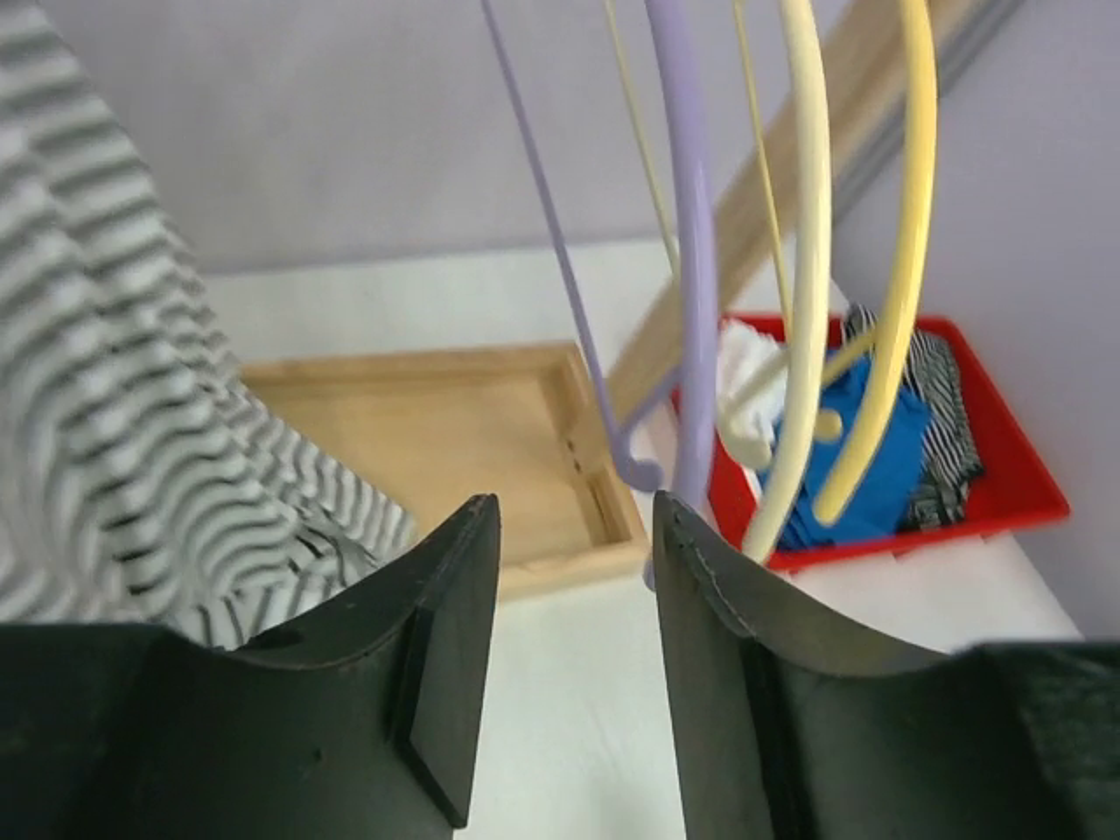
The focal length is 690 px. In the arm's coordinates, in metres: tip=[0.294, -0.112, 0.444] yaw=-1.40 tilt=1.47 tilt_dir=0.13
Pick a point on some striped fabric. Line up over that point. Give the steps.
Striped fabric: at (165, 503)
Going straight down, the gripper lands at: (391, 765)
Offset right in the image ≈ -0.150 m
Offset up in the image ≈ 0.096 m
Image right, in the arm's axes = (cos(yaw), sin(yaw)) = (cos(-1.40), sin(-1.40)) = (0.170, -0.985)
Image up, in the arm's axes = (-sin(yaw), cos(yaw)) = (0.985, 0.170)
Move = offset right × image right + offset up × image up = -0.150 × (0.170, -0.985) + 0.096 × (0.985, 0.170) = (0.069, 0.164) m
Target = tip + move = (0.294, -0.112) + (0.069, 0.164) = (0.363, 0.052) m
Length of the move = √(0.069² + 0.164²) = 0.178 m
Lined up before moving (within 0.02 m)? 0.178 ≥ 0.02, so no
